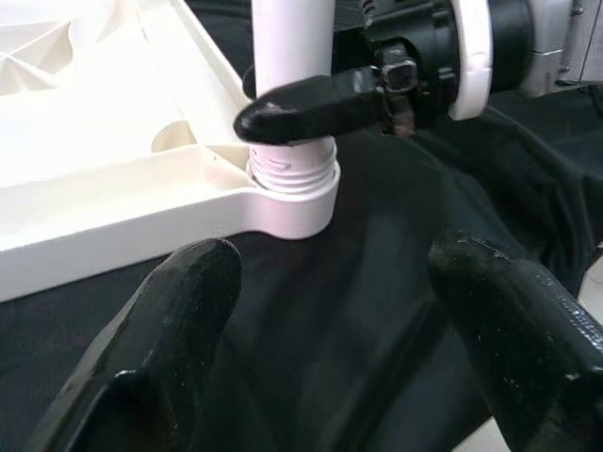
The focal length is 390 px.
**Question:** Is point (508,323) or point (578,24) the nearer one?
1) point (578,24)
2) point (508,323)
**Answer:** 2

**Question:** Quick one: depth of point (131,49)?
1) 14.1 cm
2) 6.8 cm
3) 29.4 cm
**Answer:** 3

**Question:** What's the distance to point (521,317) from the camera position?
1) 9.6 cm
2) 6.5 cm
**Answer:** 2

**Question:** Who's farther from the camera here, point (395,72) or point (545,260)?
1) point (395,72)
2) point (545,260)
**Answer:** 2

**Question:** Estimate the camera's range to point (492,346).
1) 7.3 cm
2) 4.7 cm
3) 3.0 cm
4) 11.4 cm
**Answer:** 1

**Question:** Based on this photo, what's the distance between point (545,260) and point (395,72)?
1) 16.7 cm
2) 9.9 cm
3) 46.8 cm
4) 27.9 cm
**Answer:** 1

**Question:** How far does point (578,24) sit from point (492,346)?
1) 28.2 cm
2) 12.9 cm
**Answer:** 2

